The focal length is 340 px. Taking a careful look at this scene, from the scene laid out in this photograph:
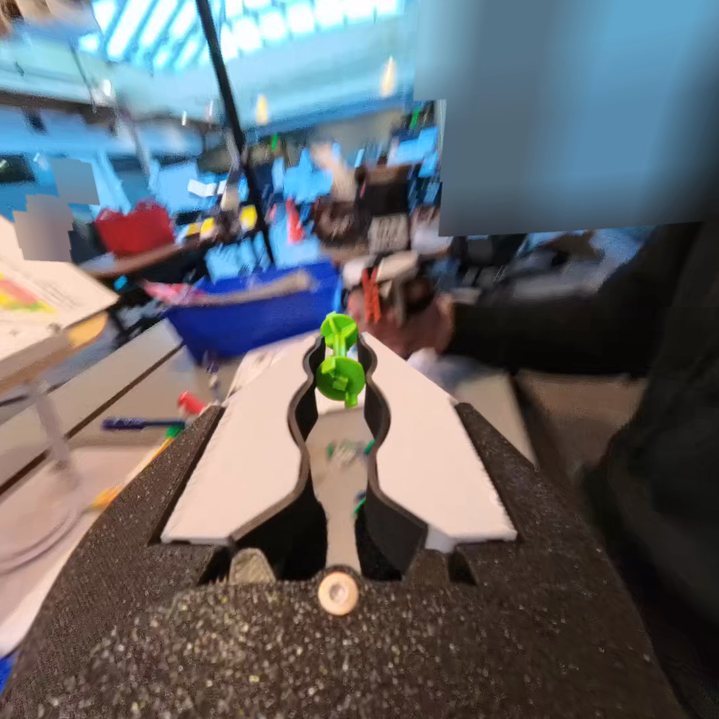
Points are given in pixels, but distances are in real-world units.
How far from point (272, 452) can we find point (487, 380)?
397 millimetres

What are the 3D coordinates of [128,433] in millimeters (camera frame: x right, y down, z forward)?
(-315, 100, 453)

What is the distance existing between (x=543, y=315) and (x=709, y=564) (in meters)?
0.25

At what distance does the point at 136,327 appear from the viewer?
293.0cm

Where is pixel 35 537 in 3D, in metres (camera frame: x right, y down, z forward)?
(-0.305, 0.168, 0.307)

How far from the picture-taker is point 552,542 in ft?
0.20

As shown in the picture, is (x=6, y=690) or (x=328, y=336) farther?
(x=328, y=336)

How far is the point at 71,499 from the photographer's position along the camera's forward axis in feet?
1.14

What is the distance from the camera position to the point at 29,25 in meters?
3.10

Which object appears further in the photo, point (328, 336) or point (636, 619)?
point (328, 336)

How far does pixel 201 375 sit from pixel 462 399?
1.373ft

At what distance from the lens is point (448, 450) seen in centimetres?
8.0

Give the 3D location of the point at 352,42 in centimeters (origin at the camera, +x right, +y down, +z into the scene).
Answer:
(-9.8, -404.3, 456.3)

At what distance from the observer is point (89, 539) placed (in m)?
0.06

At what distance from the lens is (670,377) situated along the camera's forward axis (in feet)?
0.93

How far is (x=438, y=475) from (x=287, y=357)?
2.47 inches

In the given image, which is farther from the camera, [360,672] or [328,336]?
[328,336]

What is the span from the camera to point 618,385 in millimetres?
1587

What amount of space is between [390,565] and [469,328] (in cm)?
27.1

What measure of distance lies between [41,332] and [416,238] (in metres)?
1.79

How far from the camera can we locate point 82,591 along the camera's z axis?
52 millimetres
